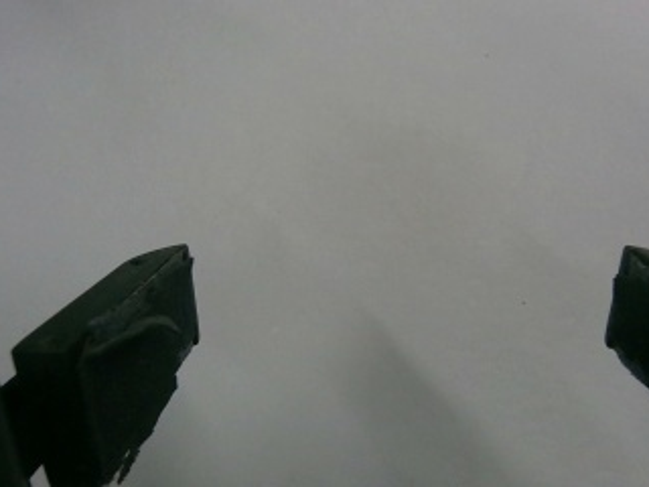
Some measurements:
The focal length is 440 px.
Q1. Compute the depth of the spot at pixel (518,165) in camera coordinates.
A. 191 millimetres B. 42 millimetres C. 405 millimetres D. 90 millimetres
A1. A

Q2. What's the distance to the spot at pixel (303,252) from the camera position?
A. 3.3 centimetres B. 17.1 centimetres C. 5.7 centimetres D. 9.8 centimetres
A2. B

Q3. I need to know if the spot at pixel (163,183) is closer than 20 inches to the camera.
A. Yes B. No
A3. A

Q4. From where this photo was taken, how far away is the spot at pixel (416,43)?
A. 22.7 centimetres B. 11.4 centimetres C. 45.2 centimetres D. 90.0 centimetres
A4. A

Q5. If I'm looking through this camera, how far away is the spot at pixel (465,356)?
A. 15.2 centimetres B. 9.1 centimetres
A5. A

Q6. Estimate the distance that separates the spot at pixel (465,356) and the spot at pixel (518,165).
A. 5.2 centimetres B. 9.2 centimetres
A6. B

